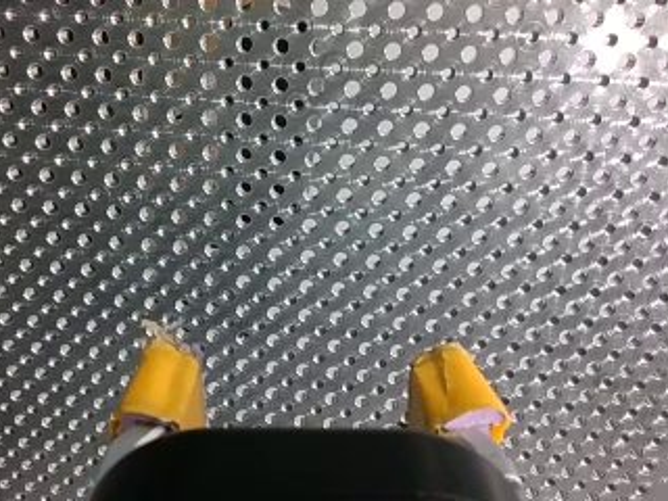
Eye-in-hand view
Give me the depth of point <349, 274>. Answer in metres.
0.377
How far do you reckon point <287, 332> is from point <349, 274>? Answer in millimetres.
56
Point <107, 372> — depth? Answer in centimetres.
40.5
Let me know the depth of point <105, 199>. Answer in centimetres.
36.7
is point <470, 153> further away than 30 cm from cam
Yes.
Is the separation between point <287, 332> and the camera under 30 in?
Yes.
